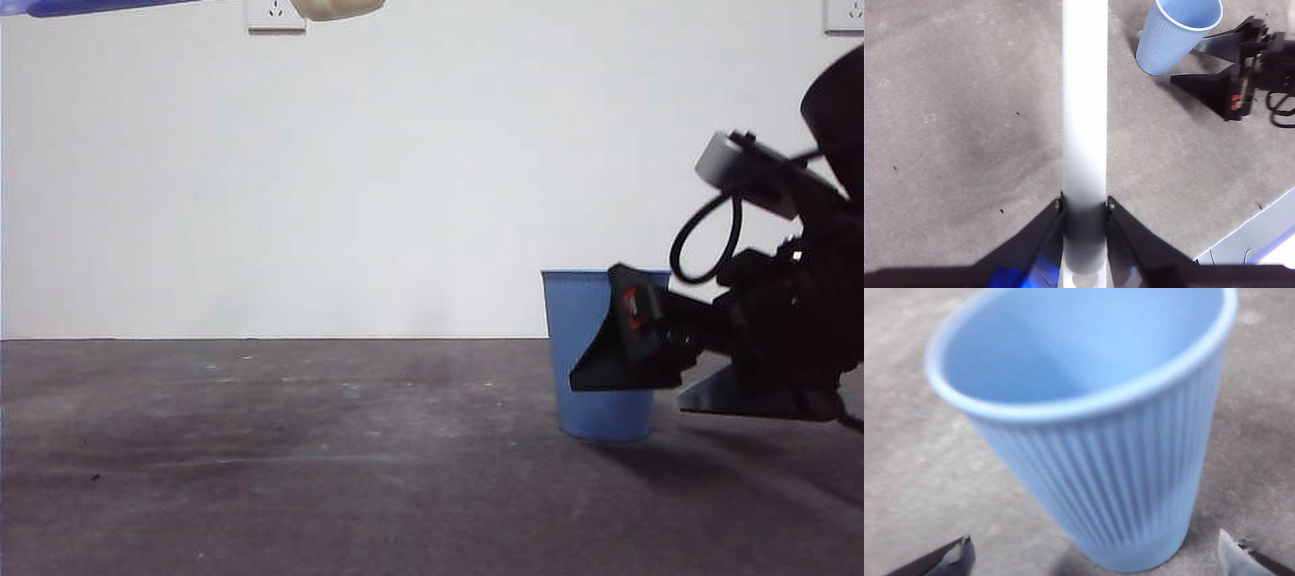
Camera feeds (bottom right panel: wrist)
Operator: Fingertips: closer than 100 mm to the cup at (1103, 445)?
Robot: yes
